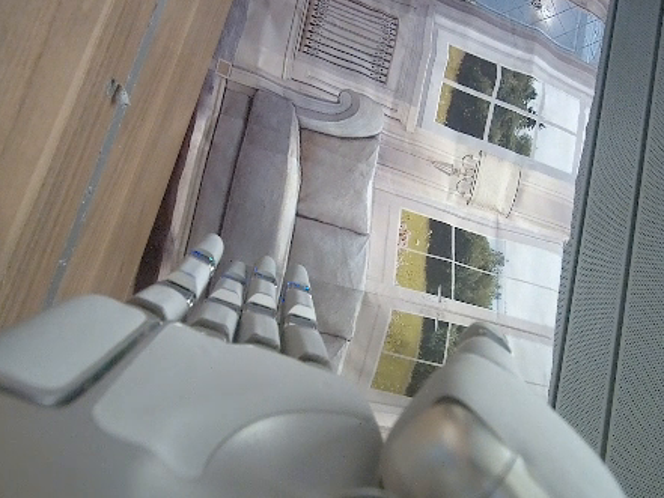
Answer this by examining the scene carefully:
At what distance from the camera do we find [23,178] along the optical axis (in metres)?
0.211

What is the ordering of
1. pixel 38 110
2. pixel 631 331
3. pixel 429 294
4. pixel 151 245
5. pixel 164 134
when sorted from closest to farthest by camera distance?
pixel 38 110
pixel 164 134
pixel 151 245
pixel 429 294
pixel 631 331

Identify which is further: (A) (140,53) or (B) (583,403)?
(B) (583,403)

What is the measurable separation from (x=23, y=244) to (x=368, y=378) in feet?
1.790

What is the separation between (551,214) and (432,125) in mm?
345

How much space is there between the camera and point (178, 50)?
41.6 centimetres

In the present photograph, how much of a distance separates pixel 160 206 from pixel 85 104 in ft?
0.990

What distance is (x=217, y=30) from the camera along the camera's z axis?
57.4 cm

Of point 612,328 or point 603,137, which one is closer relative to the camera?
point 612,328

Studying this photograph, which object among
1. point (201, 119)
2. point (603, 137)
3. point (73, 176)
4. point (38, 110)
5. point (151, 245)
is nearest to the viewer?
point (38, 110)

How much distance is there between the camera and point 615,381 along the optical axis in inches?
47.44

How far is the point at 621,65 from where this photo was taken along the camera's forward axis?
1527mm

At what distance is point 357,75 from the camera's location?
0.684 m

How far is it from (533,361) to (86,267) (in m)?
0.810

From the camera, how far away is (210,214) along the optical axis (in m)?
0.561

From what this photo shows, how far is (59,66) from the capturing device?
0.713 feet

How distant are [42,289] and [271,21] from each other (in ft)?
1.916

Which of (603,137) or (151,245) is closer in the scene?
(151,245)

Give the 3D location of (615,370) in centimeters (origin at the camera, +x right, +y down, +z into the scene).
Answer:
(101.0, 40.6, 121.4)

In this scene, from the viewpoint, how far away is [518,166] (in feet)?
2.527

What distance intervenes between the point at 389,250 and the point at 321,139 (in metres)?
0.235

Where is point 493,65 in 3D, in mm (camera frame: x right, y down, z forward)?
(349, -367, 763)

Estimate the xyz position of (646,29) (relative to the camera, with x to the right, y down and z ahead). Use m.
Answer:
(1.291, -0.829, 1.474)
